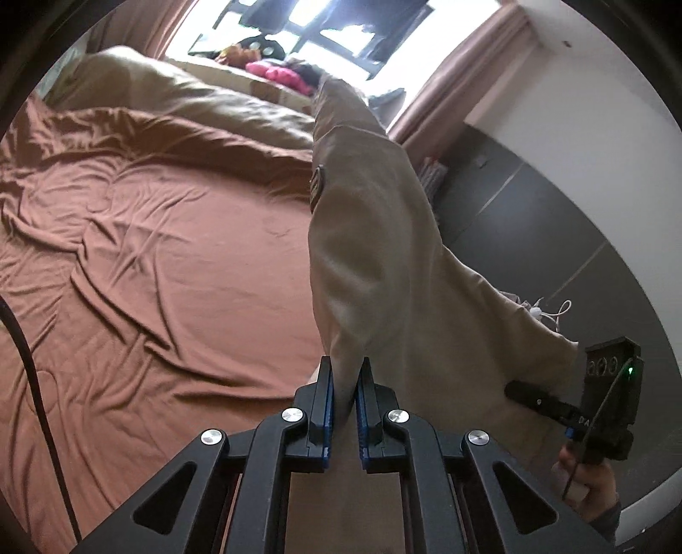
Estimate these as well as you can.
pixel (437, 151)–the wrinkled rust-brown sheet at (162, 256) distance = 181.2 cm
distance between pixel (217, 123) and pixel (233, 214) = 45.7 cm
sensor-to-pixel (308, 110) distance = 124.1 cm
